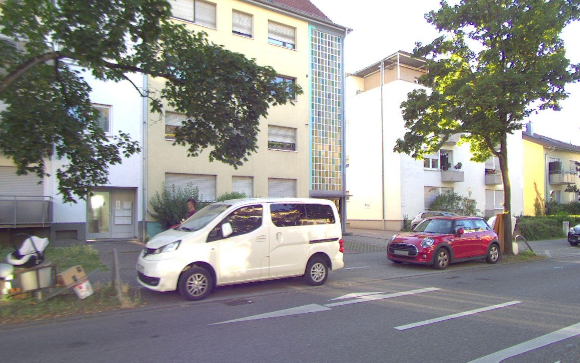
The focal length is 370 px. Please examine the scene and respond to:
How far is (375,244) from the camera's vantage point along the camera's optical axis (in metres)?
16.0

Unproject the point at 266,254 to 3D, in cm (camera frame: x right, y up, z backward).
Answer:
(-48, -139, -739)

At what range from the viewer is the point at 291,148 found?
827 inches

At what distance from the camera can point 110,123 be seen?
52.7ft

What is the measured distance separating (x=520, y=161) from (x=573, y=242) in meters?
24.3

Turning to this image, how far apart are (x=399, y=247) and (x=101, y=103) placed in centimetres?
1336

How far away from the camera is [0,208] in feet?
41.4

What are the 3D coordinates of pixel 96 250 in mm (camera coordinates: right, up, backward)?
(-6525, -2237, -12265)

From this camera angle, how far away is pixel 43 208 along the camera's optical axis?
13322 millimetres

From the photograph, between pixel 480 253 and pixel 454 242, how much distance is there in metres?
1.39

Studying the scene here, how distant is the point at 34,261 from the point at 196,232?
2747 millimetres

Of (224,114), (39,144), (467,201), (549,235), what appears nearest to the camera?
(39,144)

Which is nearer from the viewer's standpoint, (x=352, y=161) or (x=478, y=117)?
(x=478, y=117)

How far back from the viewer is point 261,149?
19.9m

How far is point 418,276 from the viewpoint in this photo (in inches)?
351

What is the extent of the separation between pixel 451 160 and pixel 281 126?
53.1ft

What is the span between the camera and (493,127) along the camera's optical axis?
1338 cm

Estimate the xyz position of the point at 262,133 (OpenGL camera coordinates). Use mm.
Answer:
(-1506, 2416, -20007)

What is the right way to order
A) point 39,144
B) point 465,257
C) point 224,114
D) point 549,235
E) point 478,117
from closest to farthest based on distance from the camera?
point 39,144, point 224,114, point 465,257, point 478,117, point 549,235

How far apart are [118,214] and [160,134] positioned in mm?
4053

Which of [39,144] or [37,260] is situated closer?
[37,260]

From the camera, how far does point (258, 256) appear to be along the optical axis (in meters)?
7.26

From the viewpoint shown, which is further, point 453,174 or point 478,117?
point 453,174
